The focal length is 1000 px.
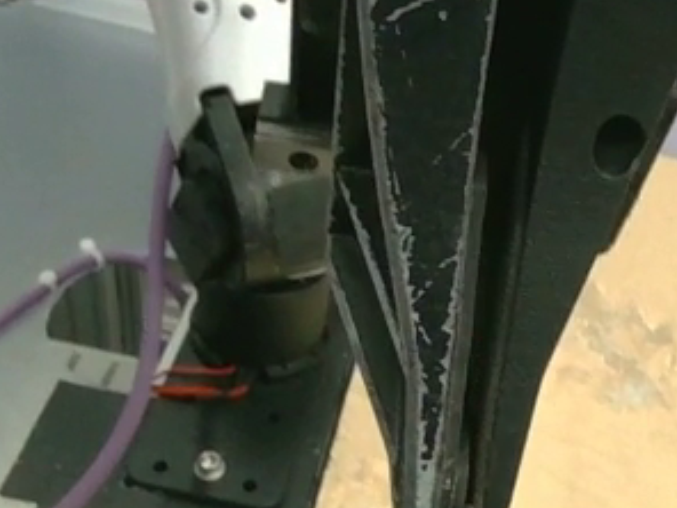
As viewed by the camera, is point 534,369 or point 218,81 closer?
point 534,369

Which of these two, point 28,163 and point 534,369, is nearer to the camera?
point 534,369

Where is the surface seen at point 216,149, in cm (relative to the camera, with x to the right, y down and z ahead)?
(-4.6, -4.0, 40.7)

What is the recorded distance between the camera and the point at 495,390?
6.09 inches

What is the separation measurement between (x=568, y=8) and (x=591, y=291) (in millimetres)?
460

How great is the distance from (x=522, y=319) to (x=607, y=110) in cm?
3.4

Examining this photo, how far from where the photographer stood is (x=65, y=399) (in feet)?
1.585

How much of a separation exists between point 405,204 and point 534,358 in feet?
0.105

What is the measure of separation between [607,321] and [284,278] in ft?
0.738

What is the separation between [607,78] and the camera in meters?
0.141

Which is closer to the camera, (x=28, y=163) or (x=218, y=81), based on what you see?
(x=218, y=81)

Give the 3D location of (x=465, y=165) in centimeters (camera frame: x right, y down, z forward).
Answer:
(1.9, -1.3, 14.5)

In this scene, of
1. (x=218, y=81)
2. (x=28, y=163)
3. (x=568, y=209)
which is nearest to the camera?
(x=568, y=209)

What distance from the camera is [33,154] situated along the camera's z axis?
2.007 feet

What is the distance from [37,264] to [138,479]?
0.494 ft

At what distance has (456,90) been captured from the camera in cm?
14.0

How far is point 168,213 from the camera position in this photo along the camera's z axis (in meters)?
0.442

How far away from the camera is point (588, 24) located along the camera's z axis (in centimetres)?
13.7

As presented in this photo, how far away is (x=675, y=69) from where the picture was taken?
5.53 inches

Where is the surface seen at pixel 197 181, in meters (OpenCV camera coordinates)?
(-0.055, -0.029, 0.421)

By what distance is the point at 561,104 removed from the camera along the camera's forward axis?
143 mm

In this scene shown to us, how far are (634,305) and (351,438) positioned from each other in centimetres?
19.8

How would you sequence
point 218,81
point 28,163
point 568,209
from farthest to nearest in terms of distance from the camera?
1. point 28,163
2. point 218,81
3. point 568,209
